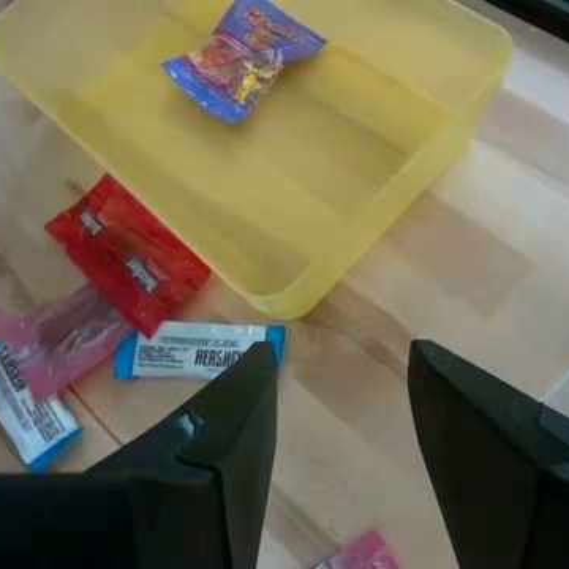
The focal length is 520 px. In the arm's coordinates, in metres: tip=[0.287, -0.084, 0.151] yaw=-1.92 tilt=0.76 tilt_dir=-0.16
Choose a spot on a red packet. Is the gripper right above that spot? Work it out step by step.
Red packet: at (146, 274)
Going straight down, the gripper lands at: (386, 438)
Gap right in the picture ~ -0.126 m
Gap up in the picture ~ 0.086 m
Picture right, in the arm's axes = (cos(yaw), sin(yaw)) = (cos(-1.92), sin(-1.92)) = (-0.342, -0.940)
Picture up, in the arm's axes = (-sin(yaw), cos(yaw)) = (0.940, -0.342)
Move = gap right * picture right + gap up * picture up = -0.126 * (-0.342, -0.940) + 0.086 * (0.940, -0.342) = (0.124, 0.089) m
Target = tip + move = (0.287, -0.084) + (0.124, 0.089) = (0.411, 0.005) m
Distance to move = sqrt(0.124**2 + 0.089**2) = 0.153 m
Lined up (within 0.02 m)? 0.153 >= 0.02, so no
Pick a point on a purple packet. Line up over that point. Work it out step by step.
Purple packet: at (223, 73)
Going straight down, the gripper lands at: (386, 438)
Gap right in the picture ~ -0.091 m
Gap up in the picture ~ 0.222 m
Picture right, in the arm's axes = (cos(yaw), sin(yaw)) = (cos(-1.92), sin(-1.92)) = (-0.342, -0.940)
Picture up, in the arm's axes = (-sin(yaw), cos(yaw)) = (0.940, -0.342)
Move = gap right * picture right + gap up * picture up = -0.091 * (-0.342, -0.940) + 0.222 * (0.940, -0.342) = (0.240, 0.010) m
Target = tip + move = (0.287, -0.084) + (0.240, 0.010) = (0.527, -0.074) m
Distance to move = sqrt(0.240**2 + 0.010**2) = 0.240 m
Already lined up (within 0.02 m)? 0.240 >= 0.02, so no
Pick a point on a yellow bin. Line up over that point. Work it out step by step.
Yellow bin: at (280, 190)
Going straight down, the gripper lands at: (386, 438)
Gap right in the picture ~ -0.056 m
Gap up in the picture ~ 0.144 m
Picture right, in the arm's axes = (cos(yaw), sin(yaw)) = (cos(-1.92), sin(-1.92)) = (-0.342, -0.940)
Picture up, in the arm's axes = (-sin(yaw), cos(yaw)) = (0.940, -0.342)
Move = gap right * picture right + gap up * picture up = -0.056 * (-0.342, -0.940) + 0.144 * (0.940, -0.342) = (0.155, 0.003) m
Target = tip + move = (0.287, -0.084) + (0.155, 0.003) = (0.442, -0.081) m
Distance to move = sqrt(0.155**2 + 0.003**2) = 0.155 m
Already lined up (within 0.02 m)? 0.155 >= 0.02, so no
